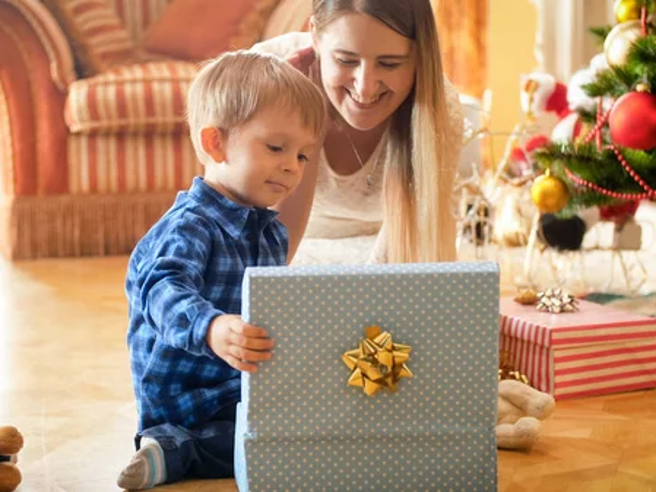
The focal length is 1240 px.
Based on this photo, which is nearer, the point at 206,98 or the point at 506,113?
the point at 206,98

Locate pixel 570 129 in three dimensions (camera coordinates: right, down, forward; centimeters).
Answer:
(56, -27, 287)

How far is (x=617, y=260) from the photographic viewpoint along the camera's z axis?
3.37m

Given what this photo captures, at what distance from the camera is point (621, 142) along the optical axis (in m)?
2.14

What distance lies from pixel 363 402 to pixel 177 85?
2322 mm

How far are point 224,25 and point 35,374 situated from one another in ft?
6.71

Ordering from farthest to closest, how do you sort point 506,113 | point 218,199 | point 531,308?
1. point 506,113
2. point 531,308
3. point 218,199

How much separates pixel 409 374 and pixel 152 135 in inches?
94.2

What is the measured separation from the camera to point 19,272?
10.9ft

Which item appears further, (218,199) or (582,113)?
(582,113)

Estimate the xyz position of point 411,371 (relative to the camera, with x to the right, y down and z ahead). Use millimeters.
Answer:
(94, 142, 1400)

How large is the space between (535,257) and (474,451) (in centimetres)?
189

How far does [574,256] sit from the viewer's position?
303 centimetres

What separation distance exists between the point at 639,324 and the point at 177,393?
0.83 metres

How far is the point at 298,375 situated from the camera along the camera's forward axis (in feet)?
4.56

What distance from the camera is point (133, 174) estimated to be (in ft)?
12.0

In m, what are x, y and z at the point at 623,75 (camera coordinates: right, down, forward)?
(0.53, -0.31, 2.22)

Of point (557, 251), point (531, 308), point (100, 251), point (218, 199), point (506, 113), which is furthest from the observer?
point (506, 113)

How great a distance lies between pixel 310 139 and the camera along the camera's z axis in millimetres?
1672

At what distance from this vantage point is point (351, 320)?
4.53ft

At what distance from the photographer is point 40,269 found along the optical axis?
11.1 ft

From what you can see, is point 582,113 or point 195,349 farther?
point 582,113

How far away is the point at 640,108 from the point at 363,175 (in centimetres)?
54
